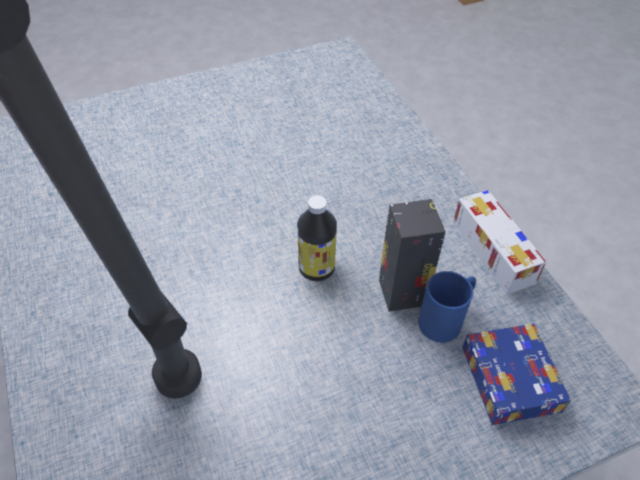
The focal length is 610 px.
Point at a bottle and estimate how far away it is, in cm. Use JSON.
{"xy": [316, 241], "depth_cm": 103.6}
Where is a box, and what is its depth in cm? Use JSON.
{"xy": [498, 242], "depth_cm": 109.9}
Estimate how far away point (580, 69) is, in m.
2.779
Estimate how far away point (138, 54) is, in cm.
282.3
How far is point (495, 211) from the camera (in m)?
1.148
